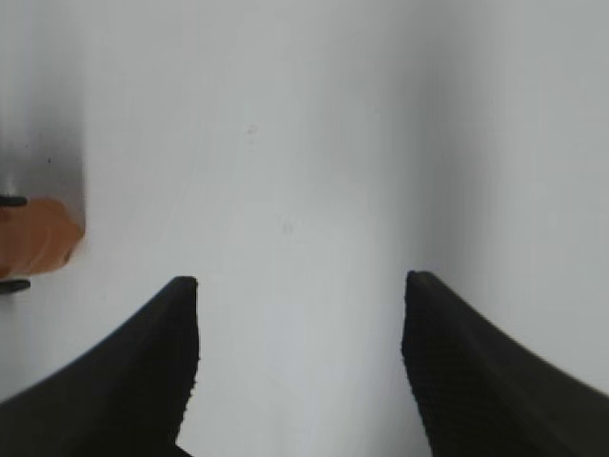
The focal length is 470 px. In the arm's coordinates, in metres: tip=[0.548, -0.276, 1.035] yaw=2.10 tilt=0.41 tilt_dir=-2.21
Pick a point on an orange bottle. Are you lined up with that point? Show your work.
Orange bottle: pixel (33, 237)
Going straight down, the gripper lands at: (350, 226)
Gap right in the image ≈ -0.228 m
Gap up in the image ≈ -0.003 m
Image right, in the arm's axes = (cos(yaw), sin(yaw)) = (cos(2.10), sin(2.10)) = (-0.505, 0.863)
Image up, in the arm's axes = (-sin(yaw), cos(yaw)) = (-0.863, -0.505)
Move = gap right * image right + gap up * image up = -0.228 * (-0.505, 0.863) + (-0.003) * (-0.863, -0.505) = (0.118, -0.195) m
New position = tip + move = (0.548, -0.276) + (0.118, -0.195) = (0.666, -0.471) m
Distance to move = sqrt(0.118^2 + (-0.195)^2) = 0.228 m
Lined up (within 0.02 m)? 0.228 >= 0.02, so no
